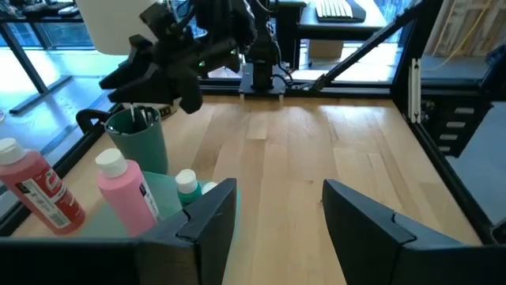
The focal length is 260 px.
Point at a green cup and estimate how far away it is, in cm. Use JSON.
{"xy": [141, 145], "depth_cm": 40.5}
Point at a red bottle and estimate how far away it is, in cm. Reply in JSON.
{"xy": [28, 176], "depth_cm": 32.3}
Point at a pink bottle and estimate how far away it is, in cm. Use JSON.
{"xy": [123, 187], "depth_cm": 29.6}
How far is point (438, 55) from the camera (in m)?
3.113
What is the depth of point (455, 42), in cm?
302.0
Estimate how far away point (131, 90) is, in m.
0.334
